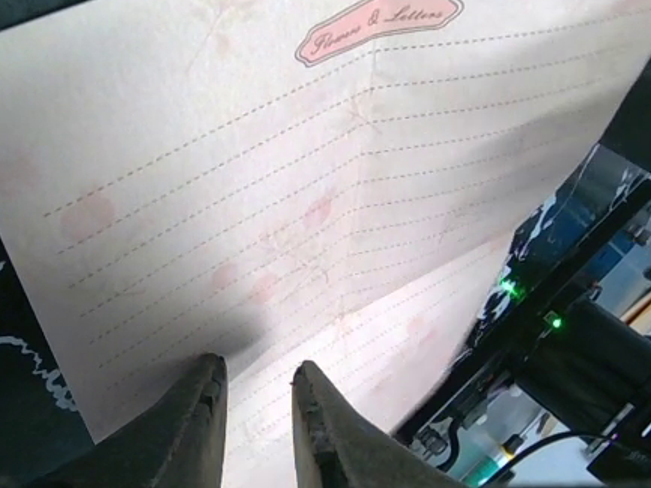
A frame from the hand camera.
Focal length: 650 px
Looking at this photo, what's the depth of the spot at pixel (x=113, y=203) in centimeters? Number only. 9.7
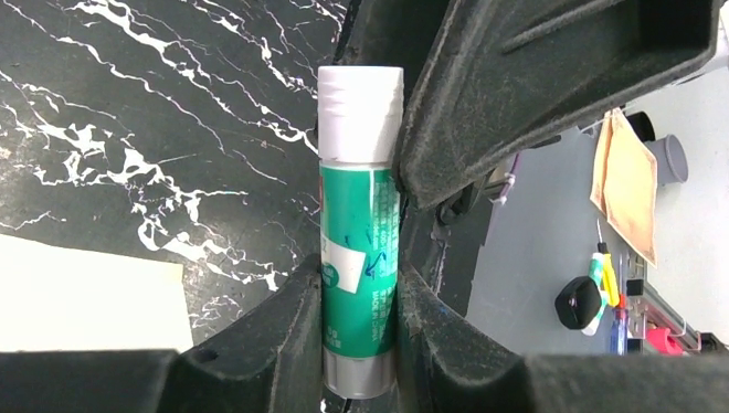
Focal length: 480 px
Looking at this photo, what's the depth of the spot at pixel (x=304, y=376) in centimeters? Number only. 8.9
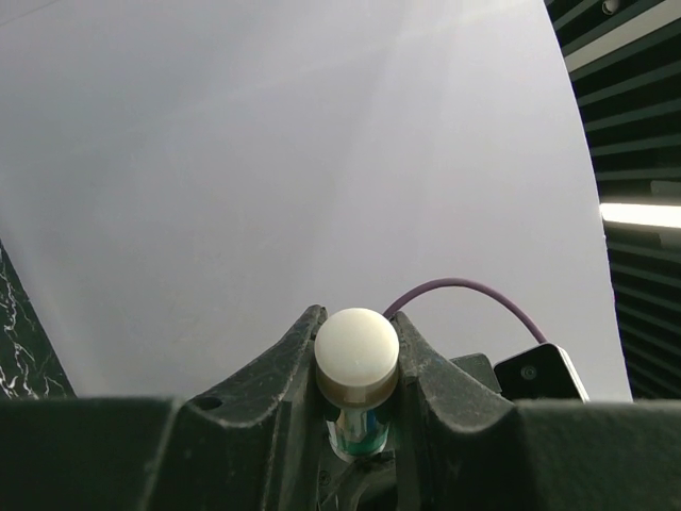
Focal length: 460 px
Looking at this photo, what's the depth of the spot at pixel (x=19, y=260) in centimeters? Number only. 77.5
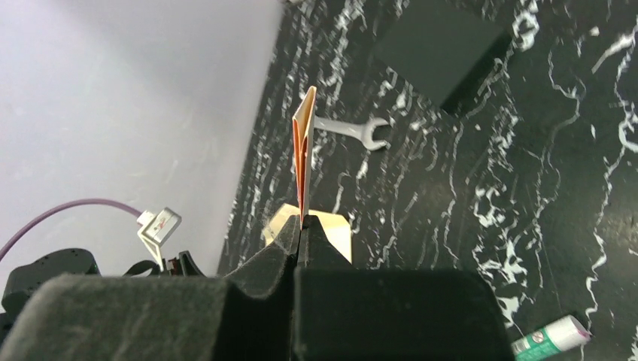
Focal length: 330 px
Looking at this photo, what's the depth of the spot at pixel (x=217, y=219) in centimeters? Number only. 80.3
